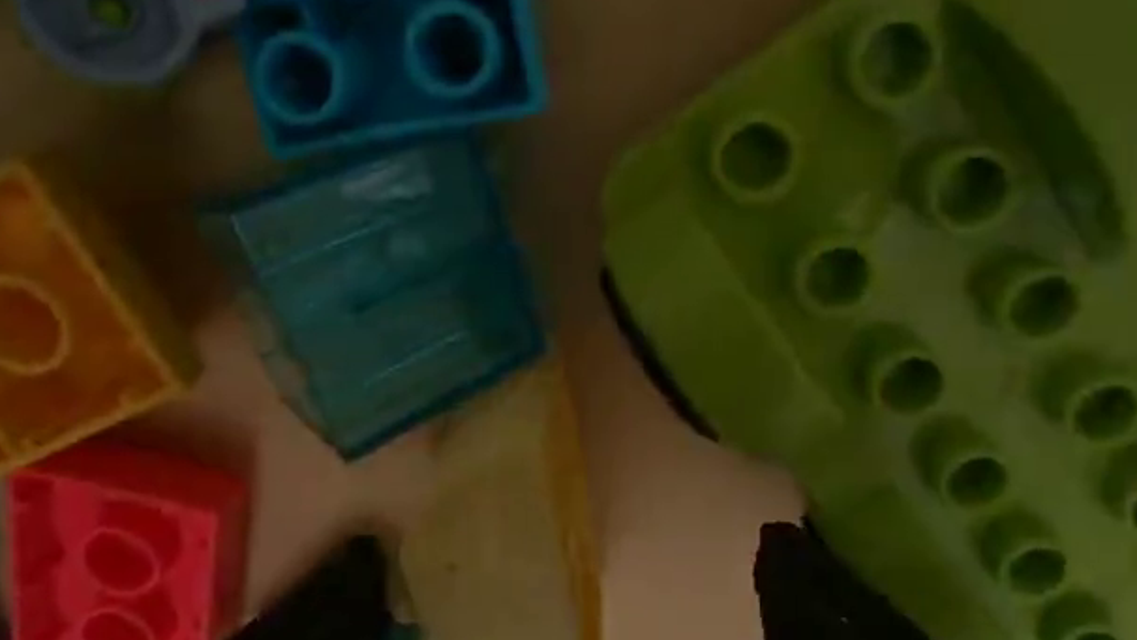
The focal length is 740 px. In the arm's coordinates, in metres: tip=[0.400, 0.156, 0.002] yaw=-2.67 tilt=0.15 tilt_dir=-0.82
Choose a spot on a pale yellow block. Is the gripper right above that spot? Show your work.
Pale yellow block: pixel (498, 586)
Where the gripper would land: (577, 567)
Error right in the image: about -0.009 m
Error up in the image: about 0.005 m (measured parallel to the ground, though from here the point appears below the landing spot)
Image right, in the arm's axes = (cos(yaw), sin(yaw)) = (cos(-2.67), sin(-2.67)) = (-0.891, -0.454)
Image up, in the arm's axes = (-sin(yaw), cos(yaw)) = (0.454, -0.891)
Move = error right * image right + error up * image up = -0.009 * (-0.891, -0.454) + 0.005 * (0.454, -0.891) = (0.010, 0.000) m
New position = tip + move = (0.400, 0.156) + (0.010, 0.000) = (0.410, 0.156) m
Distance to move = sqrt(0.010^2 + 0.000^2) = 0.010 m
Lined up (within 0.02 m)? 0.010 < 0.02, so yes
